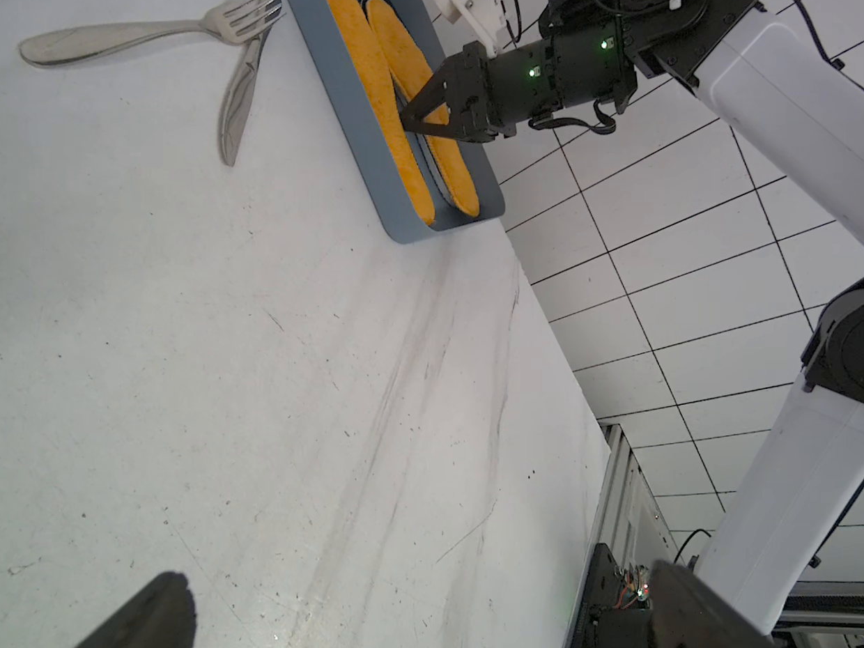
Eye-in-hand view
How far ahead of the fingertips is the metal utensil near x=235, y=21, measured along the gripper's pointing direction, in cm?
About 35.4cm.
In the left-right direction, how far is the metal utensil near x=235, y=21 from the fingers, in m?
0.132m left, approximately.
